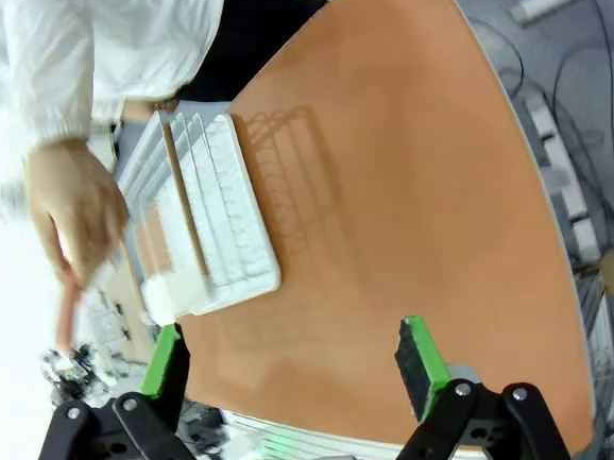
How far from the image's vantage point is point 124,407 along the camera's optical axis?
90 millimetres

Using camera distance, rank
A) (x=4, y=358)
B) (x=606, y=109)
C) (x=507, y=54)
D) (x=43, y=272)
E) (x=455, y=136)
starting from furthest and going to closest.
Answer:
(x=43, y=272)
(x=4, y=358)
(x=507, y=54)
(x=606, y=109)
(x=455, y=136)

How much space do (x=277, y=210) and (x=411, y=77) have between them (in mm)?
304

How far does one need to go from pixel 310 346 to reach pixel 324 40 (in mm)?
460

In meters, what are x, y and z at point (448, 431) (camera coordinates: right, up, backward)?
(0.036, -0.050, -0.083)

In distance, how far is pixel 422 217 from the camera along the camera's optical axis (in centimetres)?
41.3

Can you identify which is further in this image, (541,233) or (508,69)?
(508,69)

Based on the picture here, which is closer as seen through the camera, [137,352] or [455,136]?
[455,136]

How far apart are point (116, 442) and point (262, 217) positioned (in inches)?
22.09

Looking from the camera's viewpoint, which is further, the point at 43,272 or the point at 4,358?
the point at 43,272

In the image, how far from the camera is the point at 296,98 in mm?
532

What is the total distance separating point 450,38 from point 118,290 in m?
2.343

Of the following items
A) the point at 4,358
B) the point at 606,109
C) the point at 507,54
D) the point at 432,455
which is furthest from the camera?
the point at 4,358

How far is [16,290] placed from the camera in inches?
145.69

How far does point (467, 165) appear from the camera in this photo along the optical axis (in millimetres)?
362

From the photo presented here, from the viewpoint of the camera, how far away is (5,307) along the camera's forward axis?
11.654 feet

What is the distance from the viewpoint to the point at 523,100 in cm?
105.0

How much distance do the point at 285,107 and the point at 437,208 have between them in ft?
0.925

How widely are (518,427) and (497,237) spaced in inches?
11.88

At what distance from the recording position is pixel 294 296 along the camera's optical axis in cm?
60.9

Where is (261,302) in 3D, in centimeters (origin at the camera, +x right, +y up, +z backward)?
(-8.2, -13.2, -69.0)

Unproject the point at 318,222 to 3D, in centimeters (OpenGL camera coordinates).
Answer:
(1.6, 1.1, -54.1)

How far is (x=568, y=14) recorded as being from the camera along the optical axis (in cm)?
86.2
